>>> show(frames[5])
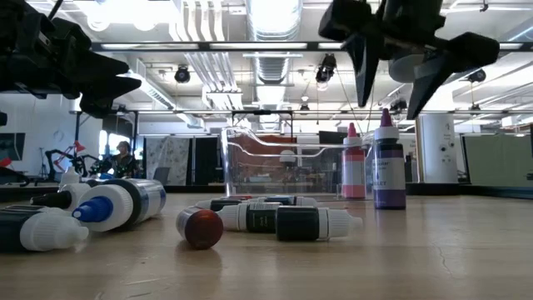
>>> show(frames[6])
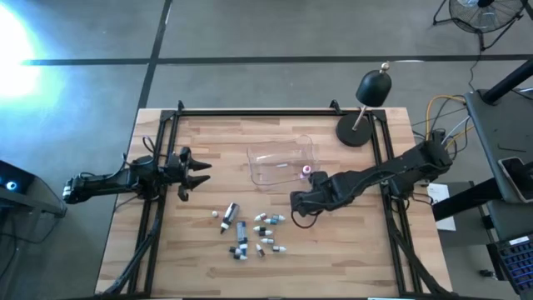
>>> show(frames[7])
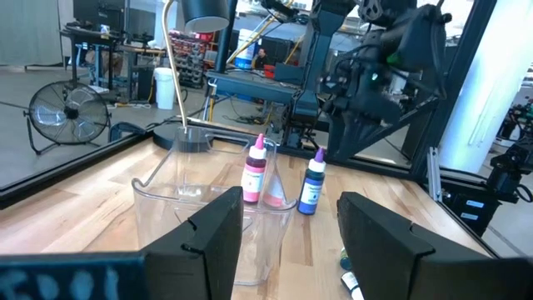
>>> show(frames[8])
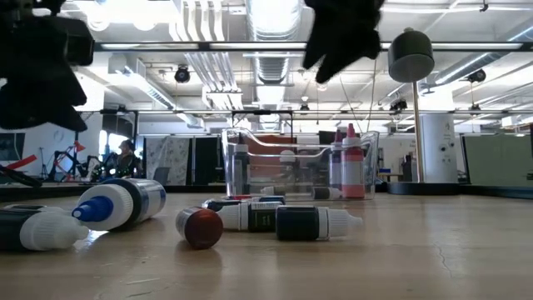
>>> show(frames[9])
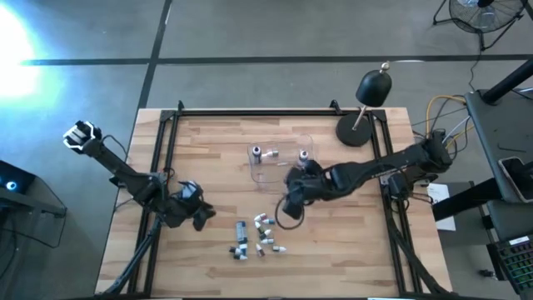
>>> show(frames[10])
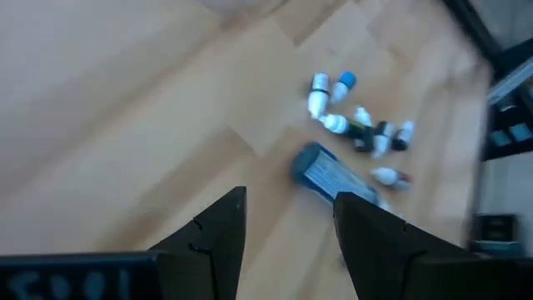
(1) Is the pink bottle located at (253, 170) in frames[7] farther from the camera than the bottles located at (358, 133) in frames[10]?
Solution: Yes.
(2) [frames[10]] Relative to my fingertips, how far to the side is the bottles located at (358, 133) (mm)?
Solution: Right: 86 mm.
